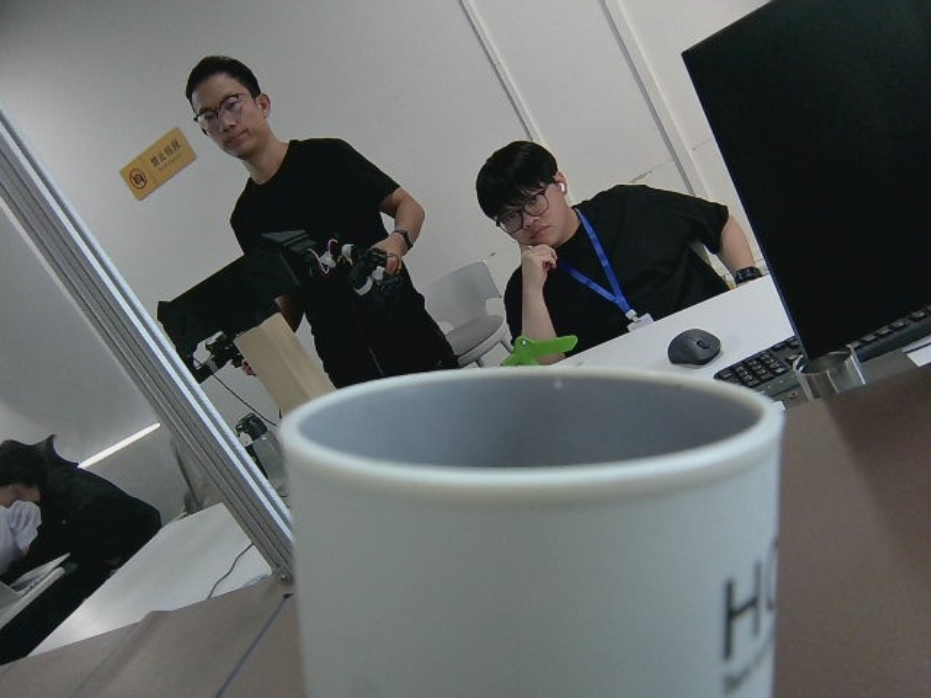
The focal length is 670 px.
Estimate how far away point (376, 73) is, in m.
2.529
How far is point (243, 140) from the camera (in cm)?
186.4
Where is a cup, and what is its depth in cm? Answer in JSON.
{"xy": [534, 531], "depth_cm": 8.7}
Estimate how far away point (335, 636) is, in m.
0.099
